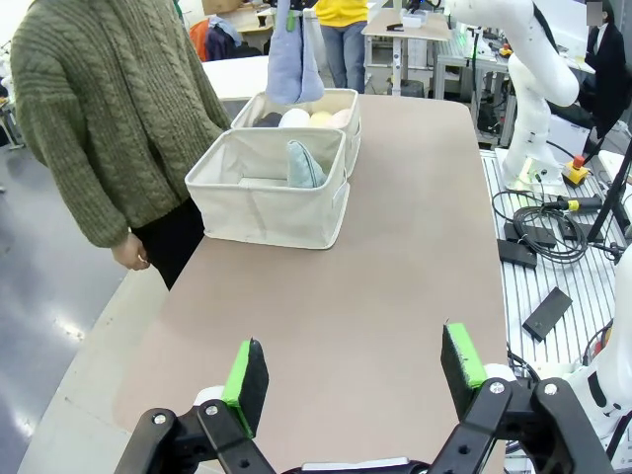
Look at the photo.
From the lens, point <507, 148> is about 244.5 centimetres away.
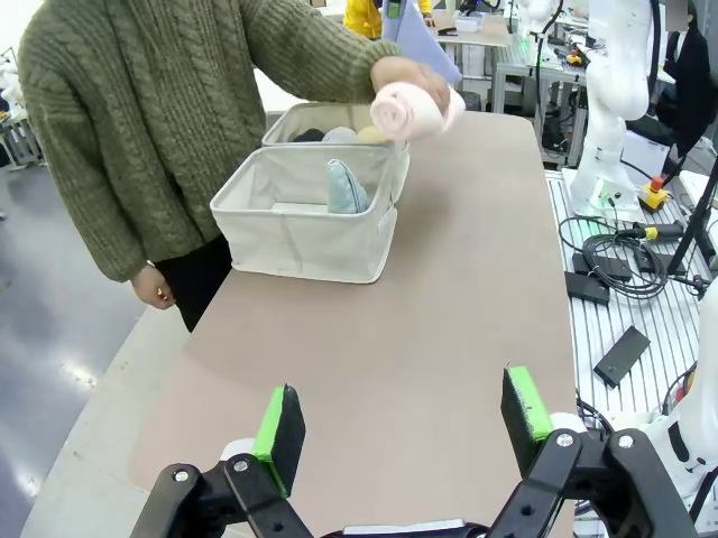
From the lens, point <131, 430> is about 141.3 centimetres away.
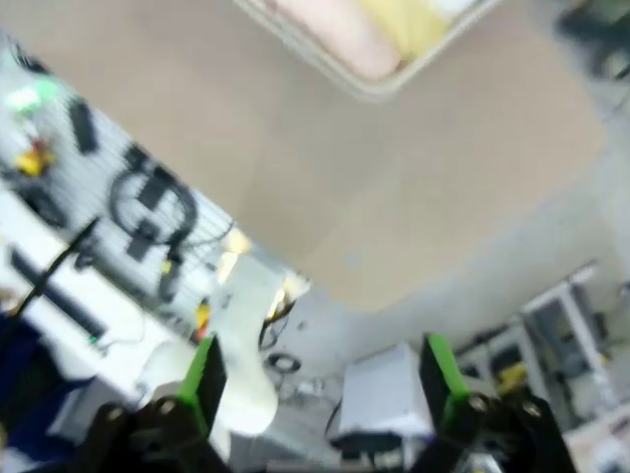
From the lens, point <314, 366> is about 232.9 centimetres away.
